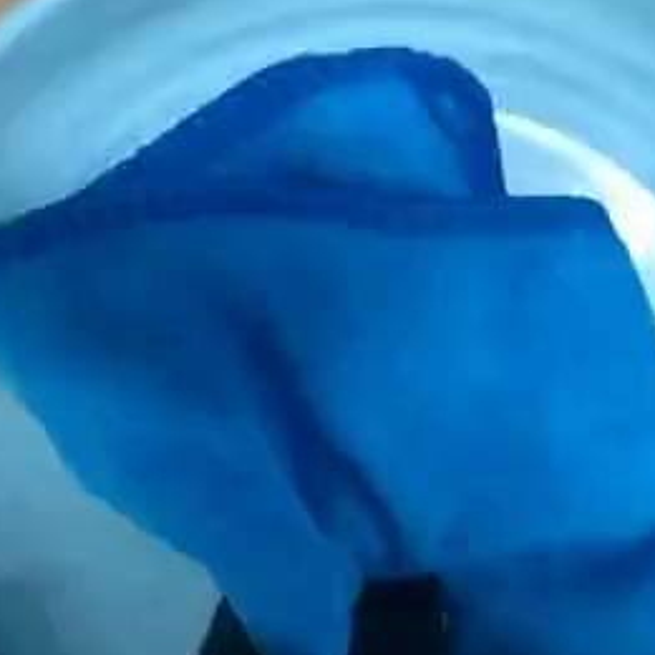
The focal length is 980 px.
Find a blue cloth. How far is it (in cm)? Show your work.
Location: (333, 361)
Edges: (241, 610), (644, 300)
Span in the image = sqrt((644 - 241)^2 + (610 - 300)^2) = 508 px
Physical span ≈ 6.7 cm
Depth = focal length * physical span / span in the image = 980 * 6.7 / 508 = 12.9 cm
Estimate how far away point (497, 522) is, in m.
0.133
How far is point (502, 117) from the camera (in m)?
0.169
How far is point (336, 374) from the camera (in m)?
0.129
